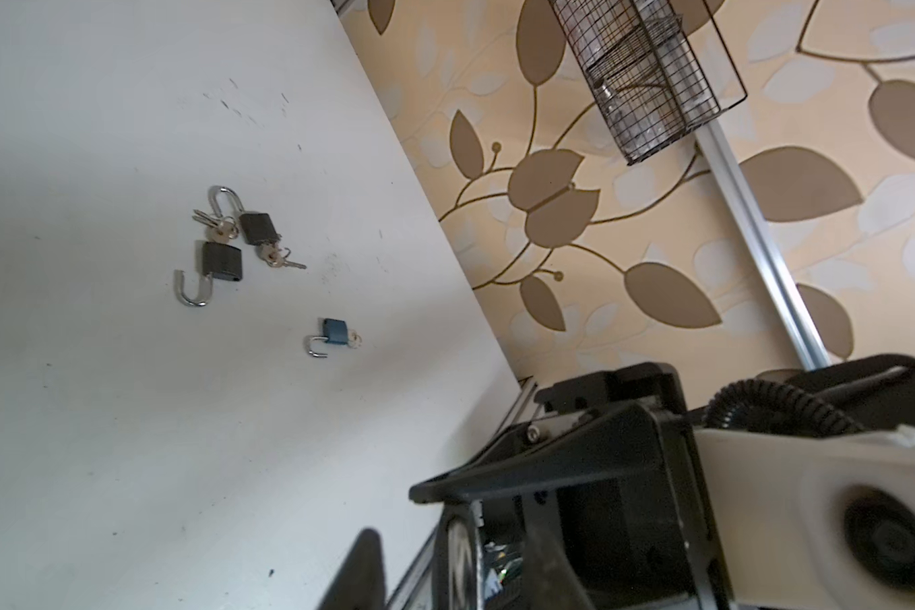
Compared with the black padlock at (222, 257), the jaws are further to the right in the image.
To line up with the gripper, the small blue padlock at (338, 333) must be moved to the right in this image.
